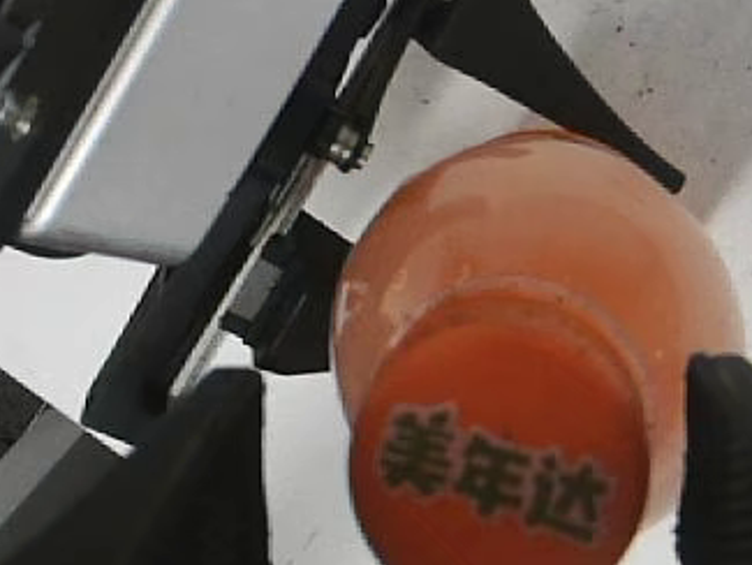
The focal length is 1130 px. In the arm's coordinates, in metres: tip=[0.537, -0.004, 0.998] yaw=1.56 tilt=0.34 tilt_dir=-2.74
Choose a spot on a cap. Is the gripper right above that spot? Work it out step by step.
Cap: pixel (498, 475)
Spot straight below the gripper: (475, 449)
Offset right in the picture ≈ 0.004 m
Offset up in the picture ≈ 0.003 m
Picture right, in the arm's axes = (cos(yaw), sin(yaw)) = (cos(1.56), sin(1.56)) = (0.011, 1.000)
Picture up, in the arm's axes = (-sin(yaw), cos(yaw)) = (-1.000, 0.011)
Move = offset right · picture right + offset up · picture up = 0.004 · (0.011, 1.000) + 0.003 · (-1.000, 0.011) = (-0.003, 0.004) m
Goal = tip + move = (0.537, -0.004) + (-0.003, 0.004) = (0.534, 0.000) m
Distance to move = √((-0.003)² + 0.004²) = 0.005 m
Lined up (within 0.02 m)? 0.005 < 0.02, so yes
